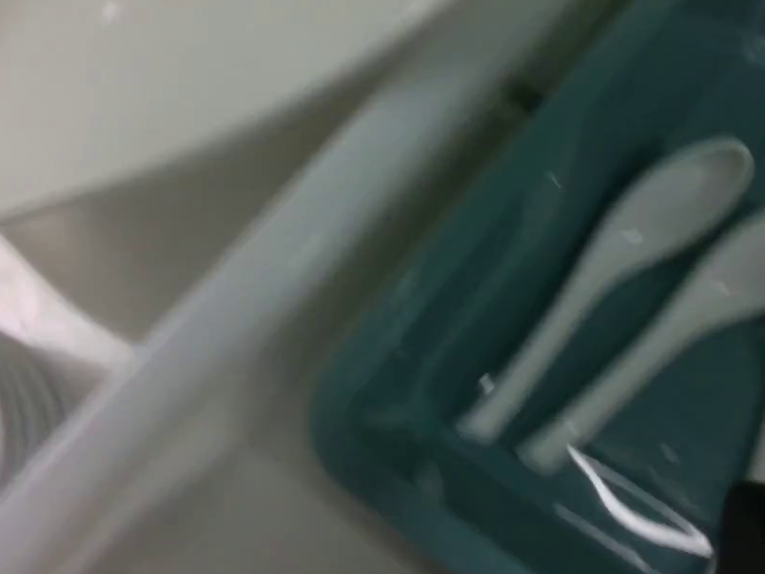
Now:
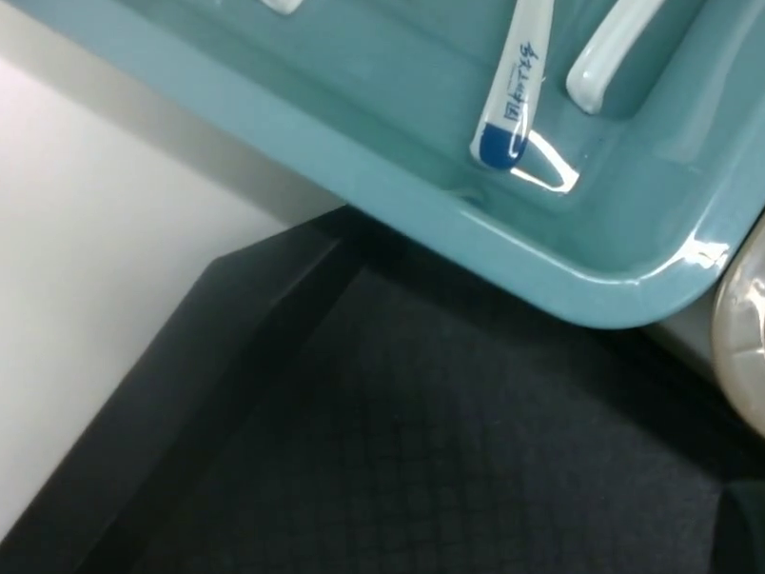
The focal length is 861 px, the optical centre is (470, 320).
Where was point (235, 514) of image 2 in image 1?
out of view
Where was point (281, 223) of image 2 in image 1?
out of view
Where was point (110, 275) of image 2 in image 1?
out of view
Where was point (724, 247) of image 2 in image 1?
out of view
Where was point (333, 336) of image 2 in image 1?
out of view
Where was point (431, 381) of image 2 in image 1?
out of view
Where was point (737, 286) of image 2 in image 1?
out of view
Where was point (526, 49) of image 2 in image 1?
out of view
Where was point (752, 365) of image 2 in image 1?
out of view
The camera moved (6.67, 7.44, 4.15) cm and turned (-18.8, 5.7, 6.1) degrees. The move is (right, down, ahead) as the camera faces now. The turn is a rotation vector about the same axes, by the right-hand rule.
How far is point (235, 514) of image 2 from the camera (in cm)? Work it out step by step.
Same point in image 1: out of view, so can't triangulate
Estimated depth ≈ 30.9 cm
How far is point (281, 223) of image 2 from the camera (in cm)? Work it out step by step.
Same point in image 1: out of view, so can't triangulate
Estimated depth ≈ 30.9 cm
